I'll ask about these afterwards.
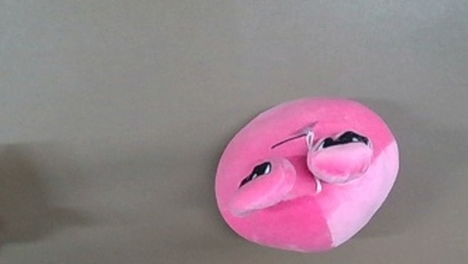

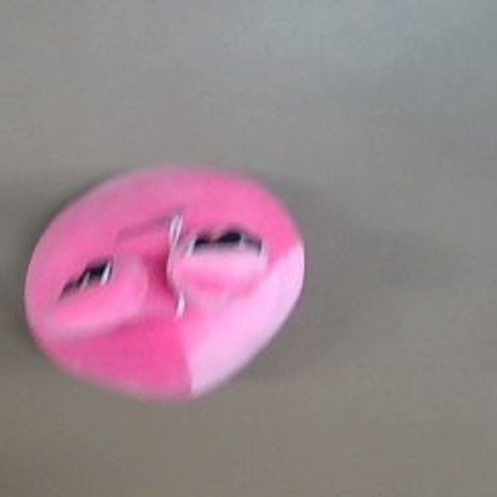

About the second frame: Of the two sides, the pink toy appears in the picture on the left.
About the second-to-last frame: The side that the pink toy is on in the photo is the right.
